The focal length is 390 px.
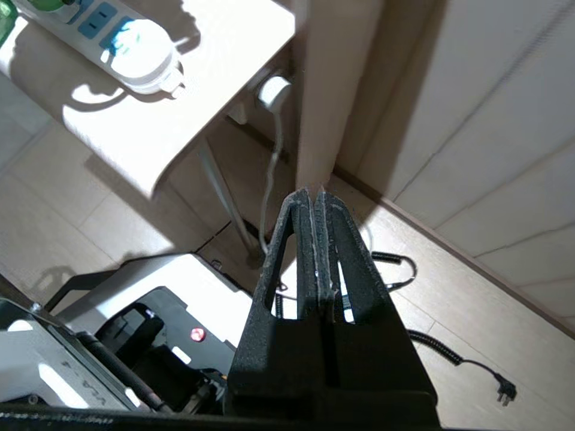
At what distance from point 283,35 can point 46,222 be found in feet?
3.75

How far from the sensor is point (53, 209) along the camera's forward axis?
118.4 cm

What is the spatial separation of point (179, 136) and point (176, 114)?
19mm

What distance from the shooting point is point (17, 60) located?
0.34 m

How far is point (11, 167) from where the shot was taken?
4.016ft

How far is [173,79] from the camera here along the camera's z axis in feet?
1.02

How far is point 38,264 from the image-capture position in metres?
1.14

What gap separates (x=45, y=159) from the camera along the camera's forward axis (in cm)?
122.4

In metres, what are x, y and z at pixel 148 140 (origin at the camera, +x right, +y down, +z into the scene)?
(-0.116, -0.062, 0.317)

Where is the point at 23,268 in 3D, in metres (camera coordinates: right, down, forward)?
(-0.804, 0.162, 1.141)

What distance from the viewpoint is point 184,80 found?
31.9 cm

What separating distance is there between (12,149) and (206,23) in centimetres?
123.8

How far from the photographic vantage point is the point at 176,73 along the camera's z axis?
0.31 metres

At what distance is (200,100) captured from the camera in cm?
31.7

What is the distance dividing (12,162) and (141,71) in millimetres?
1216

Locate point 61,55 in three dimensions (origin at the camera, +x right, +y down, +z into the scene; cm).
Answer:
(-20.4, -14.5, 34.0)

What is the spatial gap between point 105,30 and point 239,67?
0.362ft
